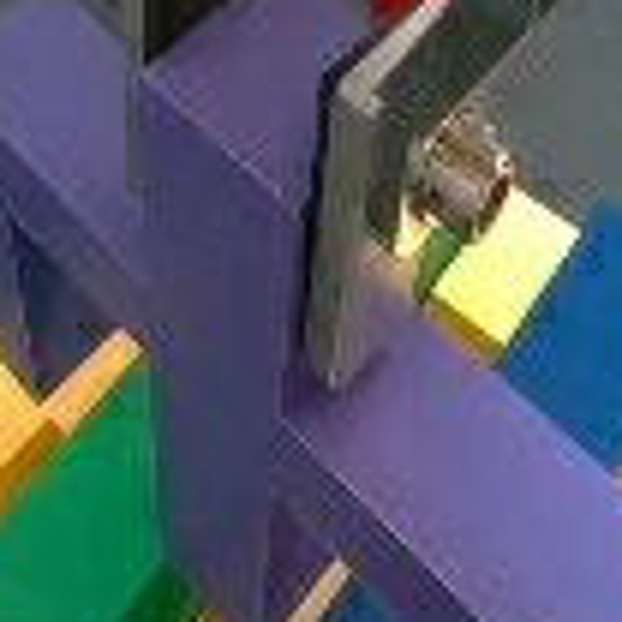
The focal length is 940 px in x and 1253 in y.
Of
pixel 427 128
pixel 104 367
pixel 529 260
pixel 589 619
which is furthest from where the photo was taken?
pixel 529 260

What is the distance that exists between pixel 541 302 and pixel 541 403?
2.6 centimetres

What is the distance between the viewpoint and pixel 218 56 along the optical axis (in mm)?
138

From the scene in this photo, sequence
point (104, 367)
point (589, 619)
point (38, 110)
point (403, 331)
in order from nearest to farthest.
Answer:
point (589, 619) → point (403, 331) → point (38, 110) → point (104, 367)

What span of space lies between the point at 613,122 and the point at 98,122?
11.96 inches

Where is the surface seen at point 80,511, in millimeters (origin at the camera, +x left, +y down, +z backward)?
(54, 35, -215)

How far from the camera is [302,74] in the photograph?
137 millimetres

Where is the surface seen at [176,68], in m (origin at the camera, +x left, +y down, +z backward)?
(0.019, -0.026, -0.136)

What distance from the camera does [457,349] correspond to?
0.521 feet

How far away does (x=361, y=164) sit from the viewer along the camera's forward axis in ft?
0.373

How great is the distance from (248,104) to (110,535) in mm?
107

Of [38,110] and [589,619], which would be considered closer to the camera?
[589,619]

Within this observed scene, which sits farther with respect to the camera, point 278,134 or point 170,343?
point 170,343

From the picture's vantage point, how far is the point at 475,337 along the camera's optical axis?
292 millimetres

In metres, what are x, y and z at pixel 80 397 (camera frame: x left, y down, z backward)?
(0.067, 0.019, -0.267)

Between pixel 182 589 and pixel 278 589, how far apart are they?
4.9 centimetres

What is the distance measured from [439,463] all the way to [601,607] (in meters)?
0.028

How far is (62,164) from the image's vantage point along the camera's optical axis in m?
0.173

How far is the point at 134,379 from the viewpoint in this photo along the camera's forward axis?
0.237 metres

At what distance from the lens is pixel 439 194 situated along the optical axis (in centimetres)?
11.6

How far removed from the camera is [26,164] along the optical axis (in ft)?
0.567

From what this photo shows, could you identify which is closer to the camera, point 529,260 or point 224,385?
point 224,385

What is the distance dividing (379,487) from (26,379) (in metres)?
0.115
